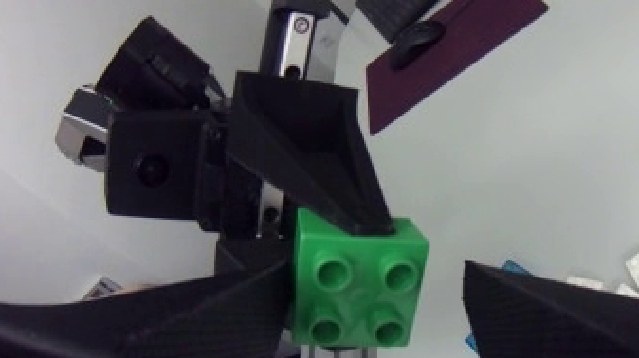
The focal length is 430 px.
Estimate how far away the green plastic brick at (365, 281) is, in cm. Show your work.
Actual span: about 2.9 cm
Opposite edges: (296, 275), (419, 287)
Apparent span = sqrt((419 - 296)^2 + (287 - 275)^2) = 124 px
Distance = focal length * actual span / apparent span = 430 * 2.9 / 124 = 10.1 cm
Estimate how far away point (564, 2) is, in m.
0.56
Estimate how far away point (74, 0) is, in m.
1.33
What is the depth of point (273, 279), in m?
0.09
